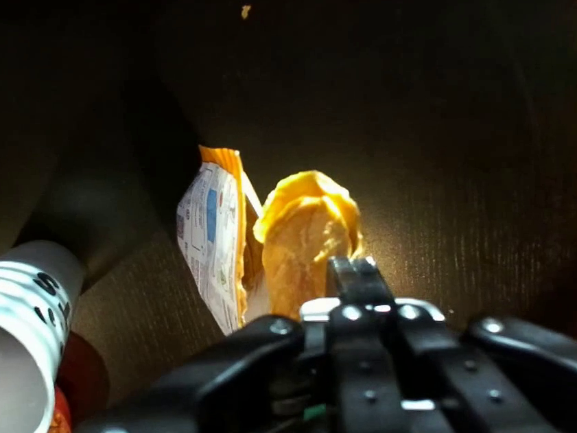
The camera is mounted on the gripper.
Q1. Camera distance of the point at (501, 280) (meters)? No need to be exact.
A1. The depth is 0.47 meters.

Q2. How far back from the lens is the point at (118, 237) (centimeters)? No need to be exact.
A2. About 39 centimeters.

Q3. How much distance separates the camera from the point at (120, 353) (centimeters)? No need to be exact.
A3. About 41 centimeters from the camera.

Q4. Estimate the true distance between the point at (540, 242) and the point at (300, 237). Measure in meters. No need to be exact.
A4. 0.36 meters or so.

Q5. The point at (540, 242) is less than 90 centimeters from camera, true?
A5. yes

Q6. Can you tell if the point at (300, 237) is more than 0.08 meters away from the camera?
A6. yes

